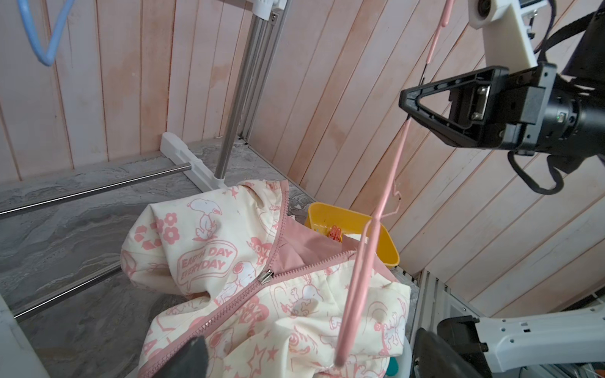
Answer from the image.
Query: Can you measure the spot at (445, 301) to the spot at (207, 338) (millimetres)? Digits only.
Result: 658
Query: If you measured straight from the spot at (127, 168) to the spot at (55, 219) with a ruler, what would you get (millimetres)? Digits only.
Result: 158
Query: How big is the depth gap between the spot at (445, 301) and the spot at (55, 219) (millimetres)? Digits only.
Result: 236
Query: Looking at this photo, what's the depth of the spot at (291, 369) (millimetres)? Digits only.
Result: 198
